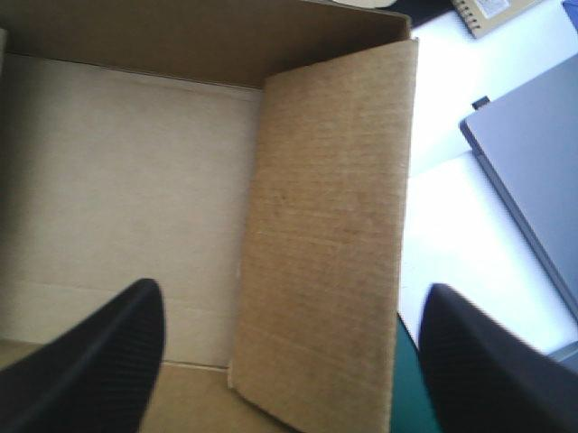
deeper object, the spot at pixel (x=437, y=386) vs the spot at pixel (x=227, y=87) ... spot at pixel (x=227, y=87)
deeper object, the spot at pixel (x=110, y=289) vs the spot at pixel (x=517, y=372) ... spot at pixel (x=110, y=289)
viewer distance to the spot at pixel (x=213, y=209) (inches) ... 11.6
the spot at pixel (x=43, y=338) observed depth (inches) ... 11.1
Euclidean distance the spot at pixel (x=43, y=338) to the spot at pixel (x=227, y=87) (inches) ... 7.8
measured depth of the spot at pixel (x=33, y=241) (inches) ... 11.3
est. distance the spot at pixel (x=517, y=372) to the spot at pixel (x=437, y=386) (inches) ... 1.3
